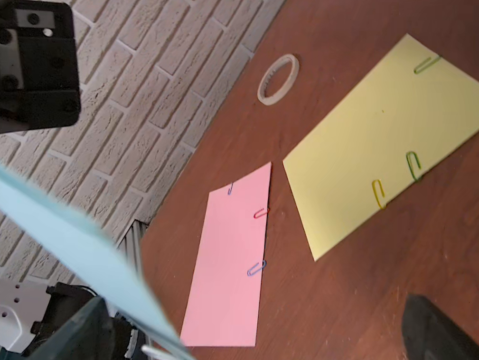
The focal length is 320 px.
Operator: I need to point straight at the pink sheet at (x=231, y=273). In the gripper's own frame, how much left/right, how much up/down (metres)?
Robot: 0.037 to the left, 0.238 down
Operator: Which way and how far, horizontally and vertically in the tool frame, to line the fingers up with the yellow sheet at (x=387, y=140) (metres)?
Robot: 0.123 to the right, 0.057 down
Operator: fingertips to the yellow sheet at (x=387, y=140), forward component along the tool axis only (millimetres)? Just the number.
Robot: 216
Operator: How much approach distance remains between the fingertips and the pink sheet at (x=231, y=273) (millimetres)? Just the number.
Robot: 224
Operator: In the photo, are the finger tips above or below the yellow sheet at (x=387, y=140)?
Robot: below
